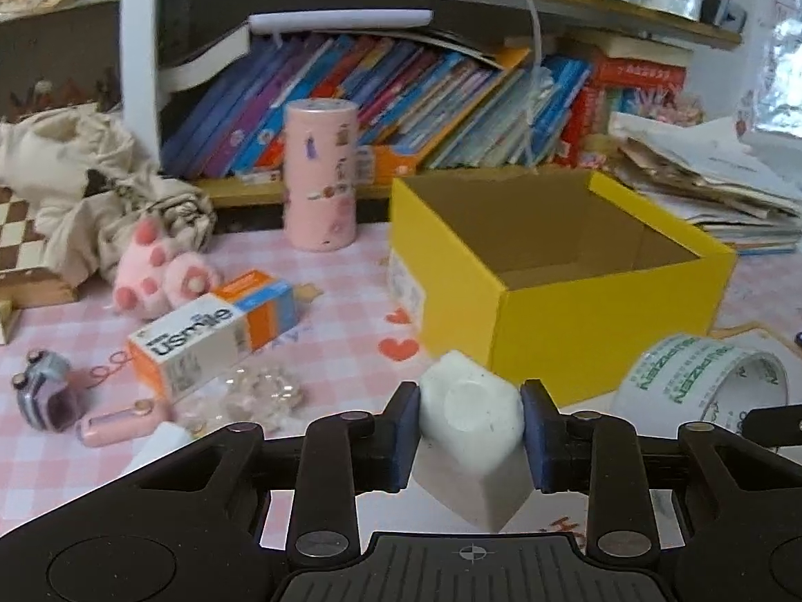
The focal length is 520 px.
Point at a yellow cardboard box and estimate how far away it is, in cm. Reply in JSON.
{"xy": [578, 289], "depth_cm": 33.5}
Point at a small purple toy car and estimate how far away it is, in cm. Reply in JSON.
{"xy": [45, 389], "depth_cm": 26.8}
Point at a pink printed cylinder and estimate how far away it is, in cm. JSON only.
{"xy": [322, 175], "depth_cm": 53.4}
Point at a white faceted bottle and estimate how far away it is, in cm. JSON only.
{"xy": [471, 424], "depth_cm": 13.3}
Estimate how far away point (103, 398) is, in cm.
31.8
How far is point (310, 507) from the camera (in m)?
0.068
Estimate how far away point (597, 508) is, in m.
0.069
